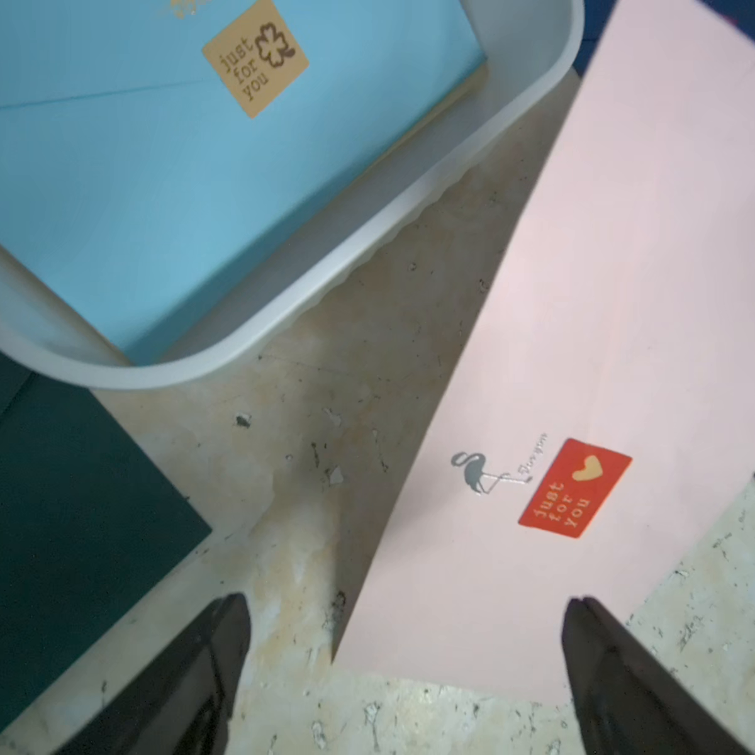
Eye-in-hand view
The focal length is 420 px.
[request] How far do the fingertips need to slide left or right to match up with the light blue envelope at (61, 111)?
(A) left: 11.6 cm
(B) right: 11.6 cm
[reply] A
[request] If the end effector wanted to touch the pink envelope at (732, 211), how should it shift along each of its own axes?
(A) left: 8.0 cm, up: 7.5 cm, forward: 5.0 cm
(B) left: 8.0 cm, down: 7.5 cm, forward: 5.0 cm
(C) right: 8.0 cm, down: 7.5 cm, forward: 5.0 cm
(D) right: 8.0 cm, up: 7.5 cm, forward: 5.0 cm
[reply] D
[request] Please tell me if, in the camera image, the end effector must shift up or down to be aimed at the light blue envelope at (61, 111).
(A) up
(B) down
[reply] A
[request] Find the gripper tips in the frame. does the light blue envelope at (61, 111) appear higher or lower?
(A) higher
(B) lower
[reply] A
